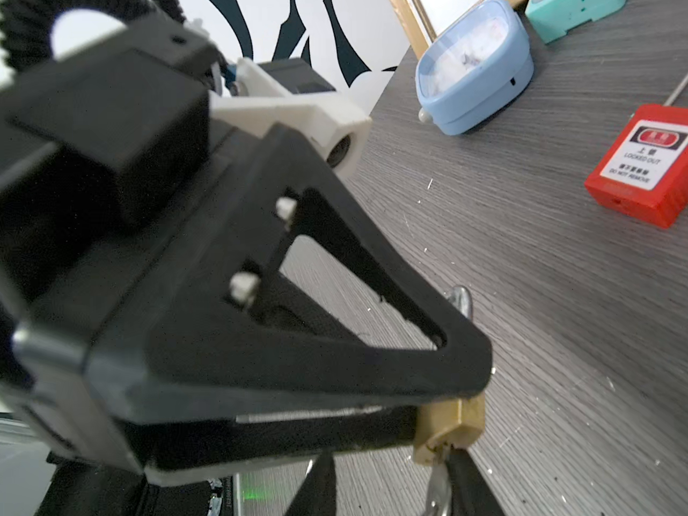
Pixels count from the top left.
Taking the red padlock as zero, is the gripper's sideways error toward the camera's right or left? left
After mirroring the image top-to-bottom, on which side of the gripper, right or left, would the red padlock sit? right
